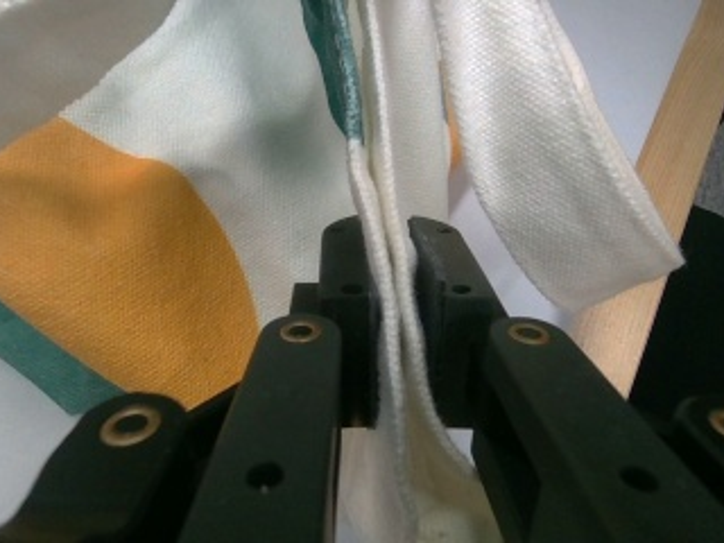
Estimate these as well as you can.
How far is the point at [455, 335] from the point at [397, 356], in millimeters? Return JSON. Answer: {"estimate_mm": 11}
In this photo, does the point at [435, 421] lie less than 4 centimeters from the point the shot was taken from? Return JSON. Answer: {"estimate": false}
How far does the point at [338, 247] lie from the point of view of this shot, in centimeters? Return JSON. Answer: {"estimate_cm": 9.8}
